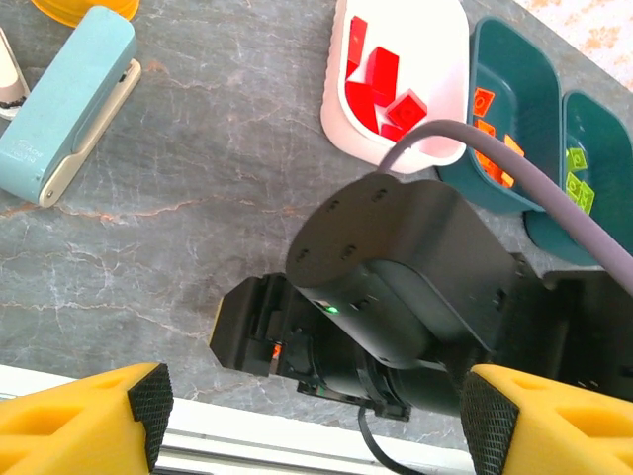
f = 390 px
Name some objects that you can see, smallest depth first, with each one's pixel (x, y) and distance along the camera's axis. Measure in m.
1. light blue stapler: [70, 107], 0.266 m
2. red toy brick: [359, 96], 0.423 m
3. red toy brick: [358, 27], 0.433 m
4. red toy brick: [407, 110], 0.436 m
5. red toy brick: [391, 132], 0.446 m
6. red toy brick: [382, 70], 0.448 m
7. orange toy brick: [507, 181], 0.488 m
8. white plastic object: [429, 39], 0.503 m
9. orange toy brick: [490, 167], 0.504 m
10. orange toy brick: [483, 98], 0.512 m
11. teal plastic container: [526, 106], 0.562 m
12. green toy brick: [574, 185], 0.566 m
13. green toy brick: [576, 157], 0.585 m
14. green toy brick: [586, 200], 0.590 m
15. teal plastic container: [606, 144], 0.602 m

